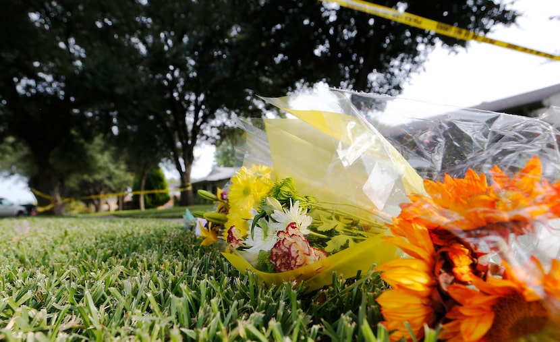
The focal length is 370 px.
<question>How far into the scene is the orange sunflower at (483,205), counting from the camera? Answer in a sentence.</question>
<answer>The distance between the camera and the orange sunflower at (483,205) comes out to 30.5 centimeters.</answer>
